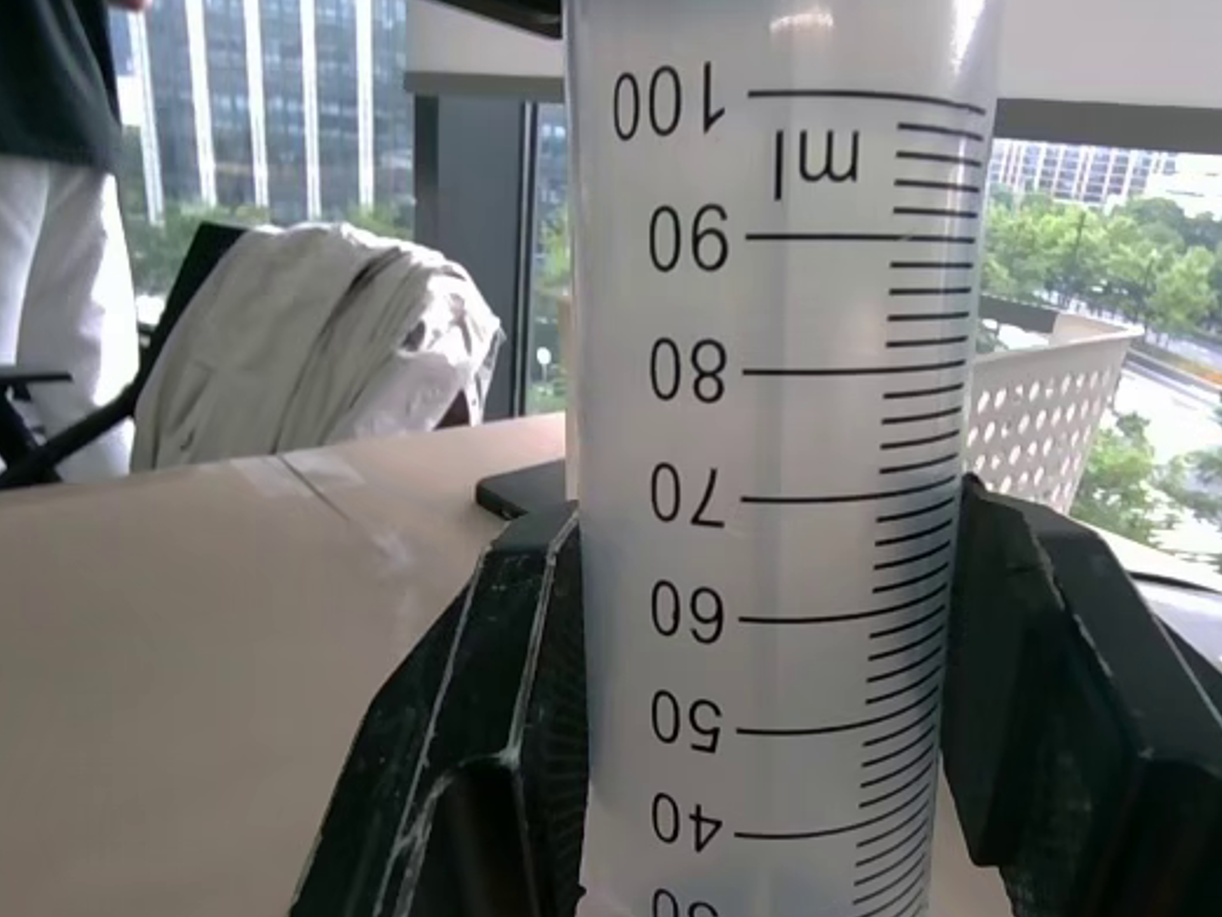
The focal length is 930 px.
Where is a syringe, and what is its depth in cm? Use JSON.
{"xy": [779, 78], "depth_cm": 6.8}
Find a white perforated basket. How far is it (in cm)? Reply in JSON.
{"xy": [1040, 399], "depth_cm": 37.2}
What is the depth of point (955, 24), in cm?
7.1
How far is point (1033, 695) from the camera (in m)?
0.071
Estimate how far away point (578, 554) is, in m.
0.088
